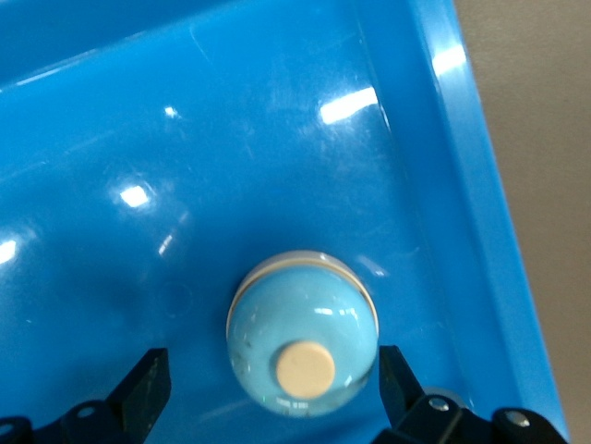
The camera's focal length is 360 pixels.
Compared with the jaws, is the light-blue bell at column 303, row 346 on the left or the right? Right
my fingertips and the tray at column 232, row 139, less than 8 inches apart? Yes
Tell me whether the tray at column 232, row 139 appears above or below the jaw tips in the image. Above
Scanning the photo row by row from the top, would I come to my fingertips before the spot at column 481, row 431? Yes
